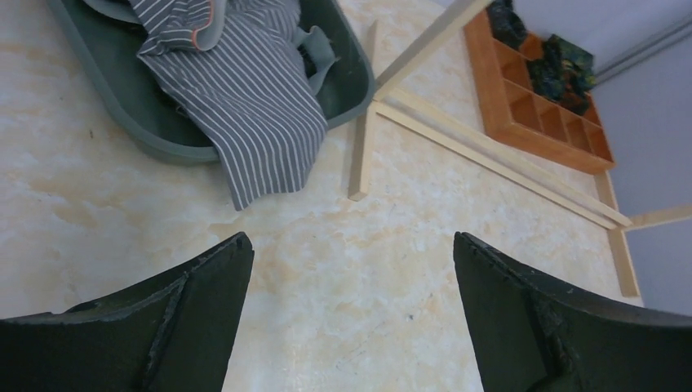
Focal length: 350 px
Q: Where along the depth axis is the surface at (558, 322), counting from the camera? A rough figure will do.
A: about 0.07m
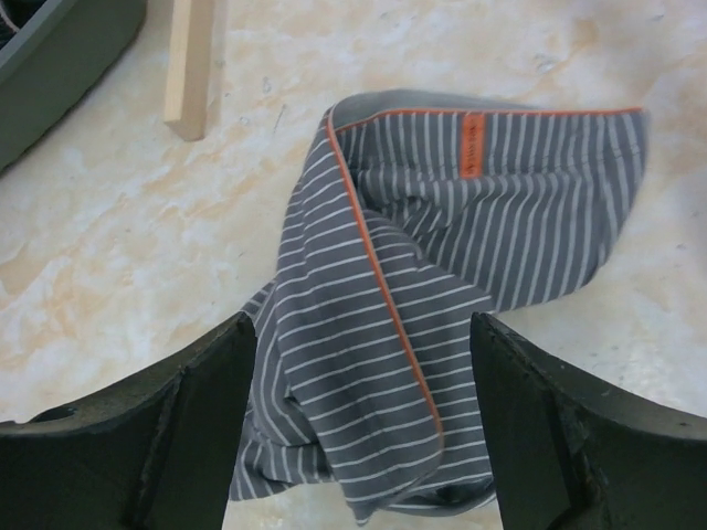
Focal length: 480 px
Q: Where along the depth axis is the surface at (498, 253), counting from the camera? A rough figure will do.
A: about 0.22m
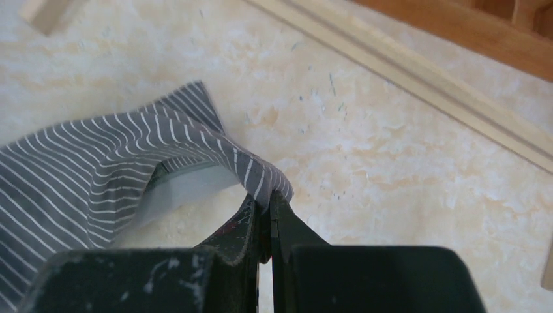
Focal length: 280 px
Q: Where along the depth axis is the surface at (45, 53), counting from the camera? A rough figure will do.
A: about 0.25m
